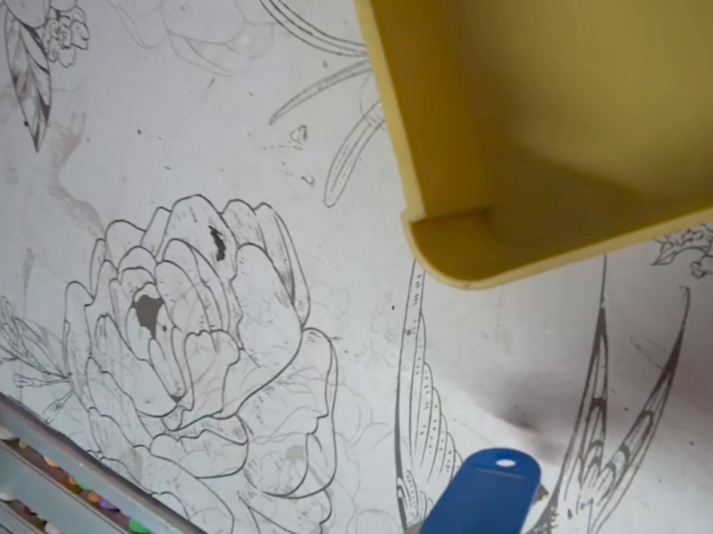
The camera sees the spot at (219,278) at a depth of 204 millimetres.
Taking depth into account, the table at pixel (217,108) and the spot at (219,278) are 57 millimetres apart.
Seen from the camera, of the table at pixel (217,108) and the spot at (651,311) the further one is the table at pixel (217,108).
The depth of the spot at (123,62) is 217 millimetres.
